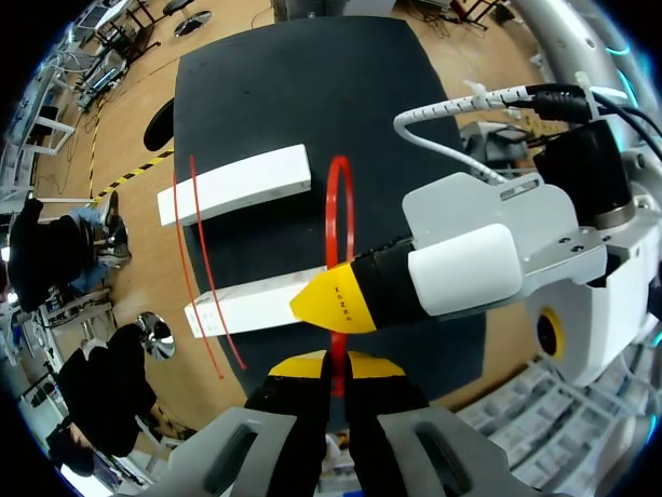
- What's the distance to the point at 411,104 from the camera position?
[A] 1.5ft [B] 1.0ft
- A
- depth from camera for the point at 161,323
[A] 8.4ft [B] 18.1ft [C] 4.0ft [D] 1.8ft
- C
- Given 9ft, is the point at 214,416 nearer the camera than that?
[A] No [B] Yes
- B
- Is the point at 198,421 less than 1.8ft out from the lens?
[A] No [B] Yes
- A
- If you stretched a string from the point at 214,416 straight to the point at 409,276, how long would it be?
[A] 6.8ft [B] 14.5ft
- A
